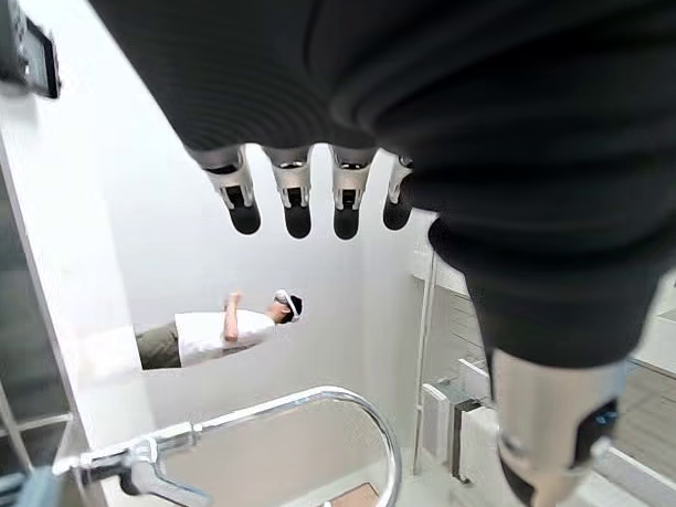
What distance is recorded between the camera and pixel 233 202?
15.7 cm

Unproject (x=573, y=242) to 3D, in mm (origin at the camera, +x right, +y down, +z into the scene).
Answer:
(35, -2, 51)

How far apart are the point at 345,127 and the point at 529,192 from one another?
0.043 m

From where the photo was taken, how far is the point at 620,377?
2.66 inches

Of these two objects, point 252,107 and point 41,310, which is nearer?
point 252,107

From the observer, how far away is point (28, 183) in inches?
17.61

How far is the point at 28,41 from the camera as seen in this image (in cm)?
38.1

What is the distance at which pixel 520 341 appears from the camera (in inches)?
2.65

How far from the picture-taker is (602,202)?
0.151 ft

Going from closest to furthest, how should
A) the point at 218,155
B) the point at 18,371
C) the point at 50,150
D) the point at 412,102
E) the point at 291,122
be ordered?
the point at 412,102
the point at 291,122
the point at 218,155
the point at 18,371
the point at 50,150

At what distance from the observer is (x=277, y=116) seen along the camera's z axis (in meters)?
0.076

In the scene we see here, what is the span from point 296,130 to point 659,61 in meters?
0.062

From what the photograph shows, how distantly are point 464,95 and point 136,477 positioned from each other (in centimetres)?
47.8

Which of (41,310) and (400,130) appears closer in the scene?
(400,130)

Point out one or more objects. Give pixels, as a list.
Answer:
- person [218, 331]

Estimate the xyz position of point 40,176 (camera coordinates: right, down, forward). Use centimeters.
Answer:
(-40.6, -10.5, 49.9)

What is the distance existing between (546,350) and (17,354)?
49.5 centimetres

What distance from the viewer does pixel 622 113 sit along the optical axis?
4.3 centimetres
